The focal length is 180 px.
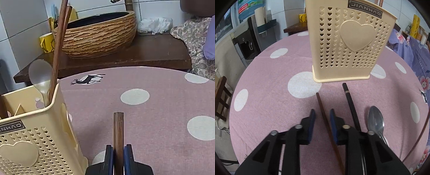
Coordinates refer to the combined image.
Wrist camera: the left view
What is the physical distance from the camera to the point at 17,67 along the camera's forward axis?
85.7cm

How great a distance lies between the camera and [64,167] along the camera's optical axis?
0.735 feet

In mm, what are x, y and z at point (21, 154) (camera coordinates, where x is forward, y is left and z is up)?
(200, 111, -82)

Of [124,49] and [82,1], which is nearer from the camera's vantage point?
[124,49]

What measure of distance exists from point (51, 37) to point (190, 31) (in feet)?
2.485

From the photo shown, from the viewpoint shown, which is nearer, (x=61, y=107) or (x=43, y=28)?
(x=61, y=107)

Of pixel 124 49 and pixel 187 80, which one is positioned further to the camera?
pixel 124 49

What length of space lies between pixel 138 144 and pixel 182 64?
1.289 feet

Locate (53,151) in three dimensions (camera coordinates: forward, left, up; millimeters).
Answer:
(205, 68, -77)

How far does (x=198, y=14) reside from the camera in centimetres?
71.3

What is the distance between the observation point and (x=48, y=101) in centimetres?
23.0

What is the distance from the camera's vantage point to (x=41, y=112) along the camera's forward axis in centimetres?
17.3

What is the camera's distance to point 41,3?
1.023 meters

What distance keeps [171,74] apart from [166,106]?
153 mm

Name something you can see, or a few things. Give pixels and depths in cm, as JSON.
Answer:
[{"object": "pale spoon", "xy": [39, 76], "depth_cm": 21.9}]

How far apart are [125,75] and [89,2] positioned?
67.8 cm

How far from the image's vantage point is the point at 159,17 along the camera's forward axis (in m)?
0.956

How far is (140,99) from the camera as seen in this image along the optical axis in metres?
0.424
